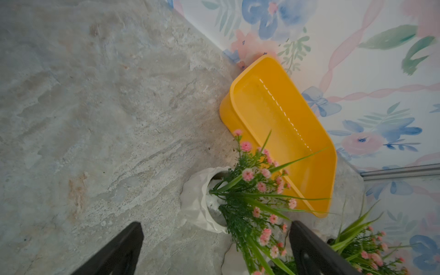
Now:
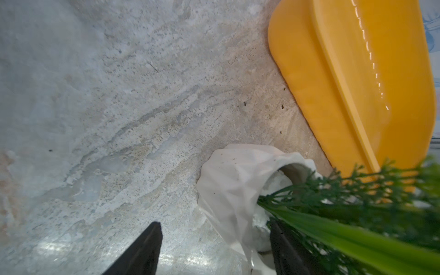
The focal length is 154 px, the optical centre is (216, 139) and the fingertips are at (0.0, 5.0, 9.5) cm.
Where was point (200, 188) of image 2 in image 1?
[182, 198]
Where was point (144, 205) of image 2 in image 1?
[148, 207]
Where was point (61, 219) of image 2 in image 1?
[103, 211]
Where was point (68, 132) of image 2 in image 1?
[113, 163]
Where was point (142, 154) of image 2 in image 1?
[149, 176]
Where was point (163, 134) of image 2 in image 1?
[161, 165]
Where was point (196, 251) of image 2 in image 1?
[179, 243]
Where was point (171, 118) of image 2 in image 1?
[166, 156]
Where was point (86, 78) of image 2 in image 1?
[125, 137]
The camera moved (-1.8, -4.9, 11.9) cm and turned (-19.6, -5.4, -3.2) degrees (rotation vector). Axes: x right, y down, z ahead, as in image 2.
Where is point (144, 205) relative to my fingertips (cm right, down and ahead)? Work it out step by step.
In image 1: (148, 207)
Lens distortion: small
Corrected for the turn = (148, 207) rotated by (19.6, 5.4, 3.2) degrees = (167, 146)
Shift in y = 146 − 205 = -59 px
Pixels from centre = 146 − 139 = 7 px
Depth = (focal length × move down − pixels from centre × move ahead) / shift = (154 × (-4.9) − 7 × 11.9) / (-59) = (-754.6 − 83.3) / (-59) = -837.9 / (-59) = 14.2 cm
Right of the camera ≈ -6.7 cm
Down from the camera ≈ 5.7 cm
From the fingertips = (right, down, depth) − fingertips = (-6.7, 5.7, 14.2) − (0.0, 5.0, 9.5) = (-6.7, 0.7, 4.7) cm
Would closing now pinch that exact spot? no
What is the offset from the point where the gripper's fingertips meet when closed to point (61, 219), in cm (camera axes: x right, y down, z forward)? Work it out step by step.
In image 1: (103, 211)
Lens distortion: small
Corrected for the turn = (103, 211) rotated by (19.6, 5.4, 3.2) degrees = (130, 146)
Shift in y = 146 − 219 = -73 px
Pixels from centre = 146 − 139 = 7 px
Depth = (focal length × move down − pixels from centre × move ahead) / shift = (154 × (-4.9) − 7 × 11.9) / (-73) = (-754.6 − 83.3) / (-73) = -837.9 / (-73) = 11.5 cm
Right of the camera ≈ -11.6 cm
Down from the camera ≈ 5.6 cm
From the fingertips = (right, down, depth) − fingertips = (-11.6, 5.6, 11.5) − (0.0, 5.0, 9.5) = (-11.6, 0.6, 2.0) cm
Would closing now pinch that exact spot? no
